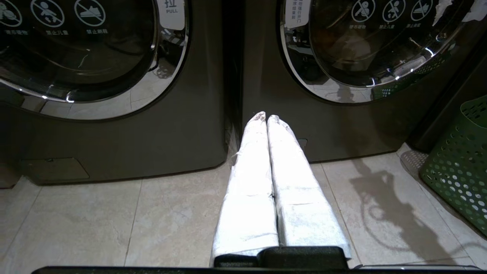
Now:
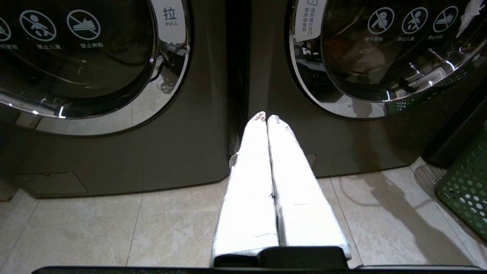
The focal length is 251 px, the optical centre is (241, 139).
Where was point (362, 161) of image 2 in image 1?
[351, 146]
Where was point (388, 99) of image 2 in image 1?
[372, 84]
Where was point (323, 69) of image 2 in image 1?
[312, 54]
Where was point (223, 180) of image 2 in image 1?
[220, 167]
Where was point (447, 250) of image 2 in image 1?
[429, 226]
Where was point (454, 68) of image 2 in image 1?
[432, 55]
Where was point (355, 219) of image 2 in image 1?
[345, 200]
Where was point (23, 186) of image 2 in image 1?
[26, 173]
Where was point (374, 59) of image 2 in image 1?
[360, 48]
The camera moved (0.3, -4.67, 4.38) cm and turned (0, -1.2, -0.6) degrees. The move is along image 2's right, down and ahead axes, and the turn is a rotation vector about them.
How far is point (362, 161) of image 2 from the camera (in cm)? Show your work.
In image 1: (351, 146)
Lens distortion: small
Without the rotation = (351, 146) rotated by (0, 1.2, 0.6) degrees = (357, 147)
Parallax in y = 147 - 161 = -14 px
Pixels from centre = 147 - 139 = 8 px
Depth = (focal length * move down - pixels from centre * move ahead) / parallax = (251 * (-4.67) - 8 * 4.38) / (-14) = (-1172.17 - 35.04) / (-14) = -1207.21 / (-14) = 86.2 cm
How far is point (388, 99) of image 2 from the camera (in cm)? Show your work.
In image 1: (372, 84)
Lens distortion: small
Without the rotation = (372, 84) rotated by (0, 1.2, 0.6) degrees = (379, 85)
Parallax in y = 85 - 99 = -14 px
Pixels from centre = 85 - 139 = -54 px
Depth = (focal length * move down - pixels from centre * move ahead) / parallax = (251 * (-4.67) - (-54) * 4.38) / (-14) = (-1172.17 - (-236.52)) / (-14) = -935.65 / (-14) = 66.8 cm
